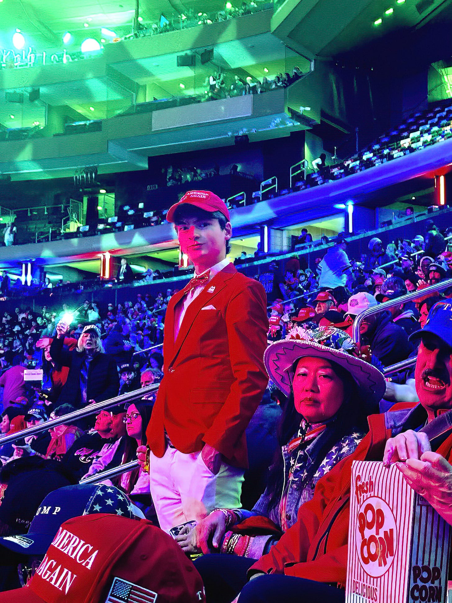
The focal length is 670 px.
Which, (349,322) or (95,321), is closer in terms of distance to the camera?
(349,322)

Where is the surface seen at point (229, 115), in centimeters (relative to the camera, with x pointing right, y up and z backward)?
(10, 560, -2023)

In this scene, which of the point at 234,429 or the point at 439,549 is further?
the point at 234,429

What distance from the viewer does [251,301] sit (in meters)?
2.28

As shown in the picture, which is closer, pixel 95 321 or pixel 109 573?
pixel 109 573

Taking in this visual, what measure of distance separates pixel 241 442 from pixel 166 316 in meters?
0.58

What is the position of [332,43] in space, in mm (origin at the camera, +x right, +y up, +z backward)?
(3042, 7367, -19156)

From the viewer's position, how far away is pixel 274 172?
842 inches

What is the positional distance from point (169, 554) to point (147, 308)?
13330 mm

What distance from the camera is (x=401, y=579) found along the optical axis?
1062 mm

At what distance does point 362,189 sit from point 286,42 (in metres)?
5.44

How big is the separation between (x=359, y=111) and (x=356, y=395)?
2051 cm

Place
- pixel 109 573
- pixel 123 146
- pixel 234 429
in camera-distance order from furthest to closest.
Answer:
pixel 123 146, pixel 234 429, pixel 109 573

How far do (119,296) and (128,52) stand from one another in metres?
10.2

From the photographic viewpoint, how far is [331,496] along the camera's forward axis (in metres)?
1.67

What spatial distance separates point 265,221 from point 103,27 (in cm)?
1142

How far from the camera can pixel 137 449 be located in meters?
3.42

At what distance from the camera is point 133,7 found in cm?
2389

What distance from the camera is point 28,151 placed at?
23.4 m

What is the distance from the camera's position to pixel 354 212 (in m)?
17.4

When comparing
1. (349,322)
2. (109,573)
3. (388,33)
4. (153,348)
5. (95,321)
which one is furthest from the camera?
(388,33)

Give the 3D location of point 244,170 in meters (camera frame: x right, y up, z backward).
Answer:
(0.60, 4.32, -22.08)

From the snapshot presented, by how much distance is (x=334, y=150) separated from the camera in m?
21.4
